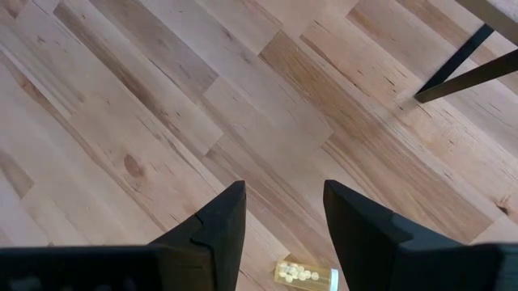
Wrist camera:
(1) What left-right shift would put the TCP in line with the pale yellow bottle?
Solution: right by 0.039 meters
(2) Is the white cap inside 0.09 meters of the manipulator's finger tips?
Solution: no
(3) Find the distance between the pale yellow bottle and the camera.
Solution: approx. 0.281 meters
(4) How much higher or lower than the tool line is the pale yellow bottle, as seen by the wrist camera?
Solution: down by 0.177 meters
